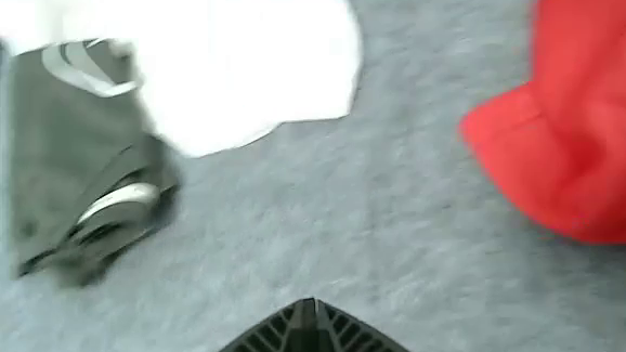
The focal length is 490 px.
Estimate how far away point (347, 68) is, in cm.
31.3
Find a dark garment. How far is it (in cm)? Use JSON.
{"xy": [76, 174], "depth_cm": 35.1}
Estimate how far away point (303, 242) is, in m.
0.31
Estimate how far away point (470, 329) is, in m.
0.26
